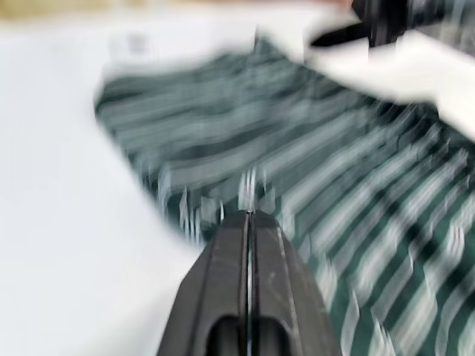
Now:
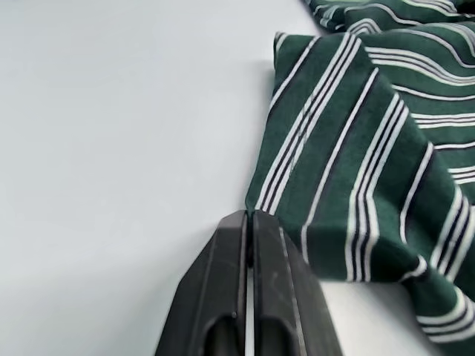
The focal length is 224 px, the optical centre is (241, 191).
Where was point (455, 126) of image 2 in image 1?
hidden
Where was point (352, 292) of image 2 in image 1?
out of view
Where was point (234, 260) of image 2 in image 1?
on the gripper
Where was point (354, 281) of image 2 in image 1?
out of view
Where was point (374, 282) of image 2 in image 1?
out of view
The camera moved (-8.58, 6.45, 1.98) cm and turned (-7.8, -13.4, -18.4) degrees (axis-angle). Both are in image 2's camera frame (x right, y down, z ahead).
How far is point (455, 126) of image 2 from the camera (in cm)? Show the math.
Match in image 1: hidden, so can't triangulate
Depth ≈ 12.6 cm
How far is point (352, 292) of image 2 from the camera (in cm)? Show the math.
Match in image 1: out of view, so can't triangulate
Depth ≈ 9.4 cm
